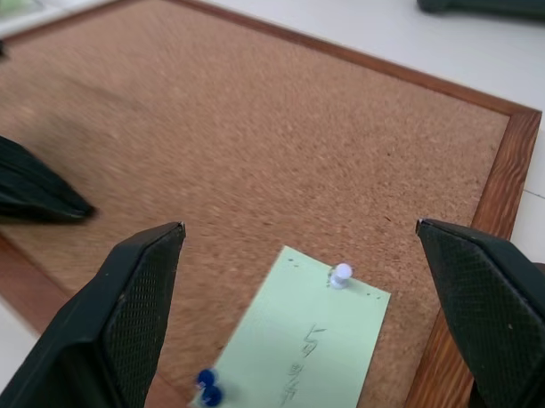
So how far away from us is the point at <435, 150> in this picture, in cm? 21.8
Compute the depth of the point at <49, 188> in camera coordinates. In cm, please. 16.0
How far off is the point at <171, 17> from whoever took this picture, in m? 0.331
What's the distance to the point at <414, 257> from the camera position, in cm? 16.4
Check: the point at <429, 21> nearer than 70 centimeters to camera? yes
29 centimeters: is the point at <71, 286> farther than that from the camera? no
